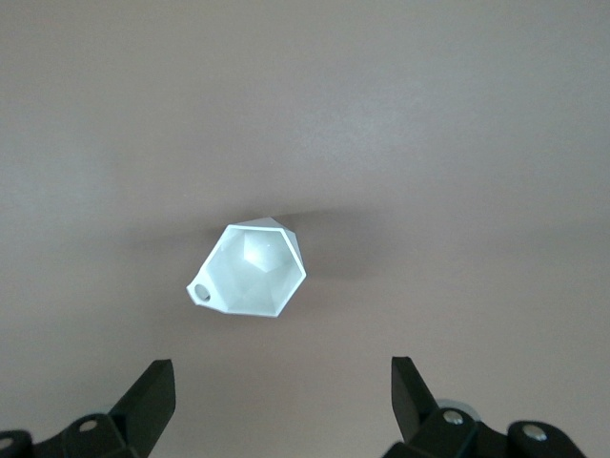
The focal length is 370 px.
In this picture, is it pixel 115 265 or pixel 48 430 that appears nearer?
pixel 115 265

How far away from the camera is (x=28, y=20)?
0.375m

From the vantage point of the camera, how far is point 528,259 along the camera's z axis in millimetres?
400

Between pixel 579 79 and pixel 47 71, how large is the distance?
0.547 meters

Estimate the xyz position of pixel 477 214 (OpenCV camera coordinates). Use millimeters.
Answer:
(183, -17, 393)

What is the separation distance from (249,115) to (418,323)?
11.59 inches

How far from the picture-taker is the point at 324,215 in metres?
0.400

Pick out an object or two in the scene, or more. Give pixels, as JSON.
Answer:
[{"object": "cup", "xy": [251, 271]}]

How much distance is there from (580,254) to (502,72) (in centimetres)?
21.2

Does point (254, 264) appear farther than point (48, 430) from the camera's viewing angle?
No

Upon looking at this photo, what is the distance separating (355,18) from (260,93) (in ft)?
0.392

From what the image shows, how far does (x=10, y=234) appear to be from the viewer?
0.414 metres

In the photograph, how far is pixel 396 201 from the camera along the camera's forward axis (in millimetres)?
395

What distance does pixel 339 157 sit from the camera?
1.276 feet

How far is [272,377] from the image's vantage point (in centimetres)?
43.4

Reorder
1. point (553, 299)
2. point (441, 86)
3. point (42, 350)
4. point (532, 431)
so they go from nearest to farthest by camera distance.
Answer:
point (532, 431) < point (441, 86) < point (553, 299) < point (42, 350)

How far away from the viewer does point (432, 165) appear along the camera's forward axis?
0.387 metres

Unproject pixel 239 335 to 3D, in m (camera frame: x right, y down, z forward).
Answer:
(-0.078, 0.121, 0.427)
